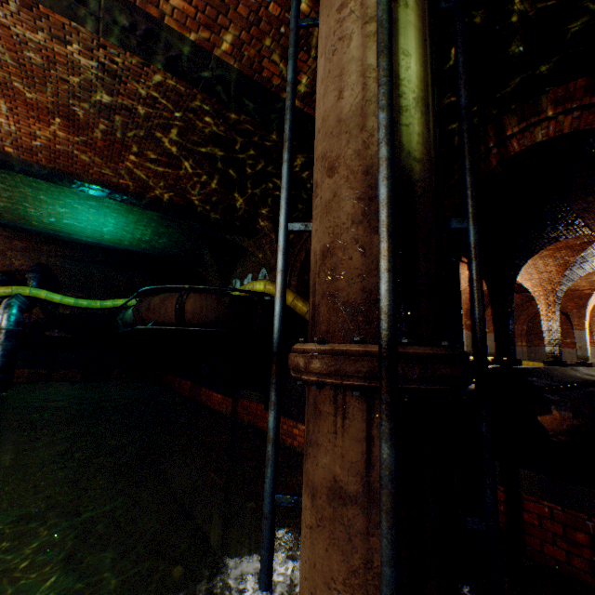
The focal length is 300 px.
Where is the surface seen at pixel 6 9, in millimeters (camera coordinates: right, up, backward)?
(-3687, 3652, -3775)

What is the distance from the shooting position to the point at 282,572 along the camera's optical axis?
199 inches

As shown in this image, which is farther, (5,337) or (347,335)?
(5,337)

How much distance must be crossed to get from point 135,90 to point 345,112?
15.3 ft

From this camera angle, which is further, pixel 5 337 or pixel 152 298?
pixel 5 337

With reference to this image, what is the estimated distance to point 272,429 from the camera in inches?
89.4

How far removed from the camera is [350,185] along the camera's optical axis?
2.08 m

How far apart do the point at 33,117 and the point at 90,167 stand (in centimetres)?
135

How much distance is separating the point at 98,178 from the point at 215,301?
163 inches

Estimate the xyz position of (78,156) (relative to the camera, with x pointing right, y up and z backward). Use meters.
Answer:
(-4.94, 3.18, -6.71)

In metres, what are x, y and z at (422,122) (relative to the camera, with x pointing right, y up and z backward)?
(0.91, 1.27, -2.15)

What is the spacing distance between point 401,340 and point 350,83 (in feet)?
6.31

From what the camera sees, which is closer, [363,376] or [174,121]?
[363,376]

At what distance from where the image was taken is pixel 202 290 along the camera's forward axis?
17578 mm

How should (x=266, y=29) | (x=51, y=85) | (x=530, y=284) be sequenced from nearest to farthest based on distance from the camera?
1. (x=266, y=29)
2. (x=51, y=85)
3. (x=530, y=284)

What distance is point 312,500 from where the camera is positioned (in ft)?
6.30

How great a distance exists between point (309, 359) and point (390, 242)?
86cm

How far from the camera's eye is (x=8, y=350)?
9.55m

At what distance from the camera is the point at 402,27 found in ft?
7.32

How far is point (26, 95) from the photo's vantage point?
5.30 m

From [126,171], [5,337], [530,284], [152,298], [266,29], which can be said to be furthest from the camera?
[530,284]

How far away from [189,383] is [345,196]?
9863 millimetres

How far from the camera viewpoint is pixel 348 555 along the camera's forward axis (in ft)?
5.50
